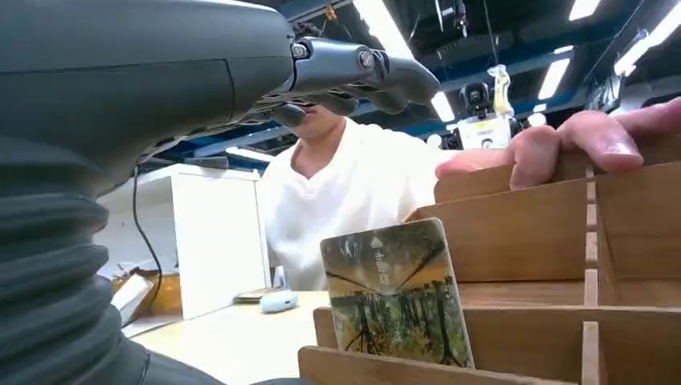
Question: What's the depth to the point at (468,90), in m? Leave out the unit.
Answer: 2.119

